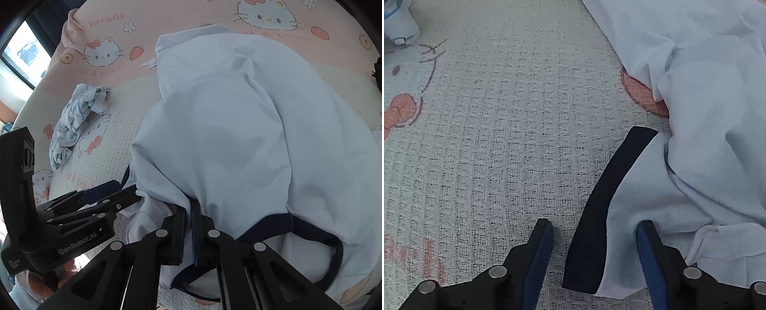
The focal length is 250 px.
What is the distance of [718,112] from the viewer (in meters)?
0.124

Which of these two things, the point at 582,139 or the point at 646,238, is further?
the point at 582,139

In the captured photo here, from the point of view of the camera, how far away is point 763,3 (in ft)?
1.044

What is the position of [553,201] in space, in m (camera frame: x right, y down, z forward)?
(-0.012, 0.025, 0.134)

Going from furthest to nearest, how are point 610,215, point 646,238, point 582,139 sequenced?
point 582,139 → point 610,215 → point 646,238

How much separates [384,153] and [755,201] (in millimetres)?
238

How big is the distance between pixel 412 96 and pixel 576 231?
15.5cm

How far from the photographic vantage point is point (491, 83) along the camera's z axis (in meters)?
0.165

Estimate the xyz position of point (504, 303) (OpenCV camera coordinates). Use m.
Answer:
(-0.023, 0.047, 0.066)

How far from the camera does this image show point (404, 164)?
0.132m

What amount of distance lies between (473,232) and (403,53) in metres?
0.181

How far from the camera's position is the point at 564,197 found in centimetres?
13.5

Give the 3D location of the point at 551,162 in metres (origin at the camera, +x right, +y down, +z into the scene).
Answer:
(-0.014, 0.004, 0.144)

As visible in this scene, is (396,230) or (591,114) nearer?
(396,230)

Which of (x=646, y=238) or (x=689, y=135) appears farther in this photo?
(x=689, y=135)

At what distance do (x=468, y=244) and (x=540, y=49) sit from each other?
0.489 feet

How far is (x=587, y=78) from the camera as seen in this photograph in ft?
0.569

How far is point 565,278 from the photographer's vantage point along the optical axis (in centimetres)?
11.3

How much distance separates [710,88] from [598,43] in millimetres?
103

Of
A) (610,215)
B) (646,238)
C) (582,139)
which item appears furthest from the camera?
(582,139)

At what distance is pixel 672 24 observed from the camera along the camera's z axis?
0.166 m

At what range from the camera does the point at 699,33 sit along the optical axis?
165 millimetres

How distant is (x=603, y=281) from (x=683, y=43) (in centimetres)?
17.6
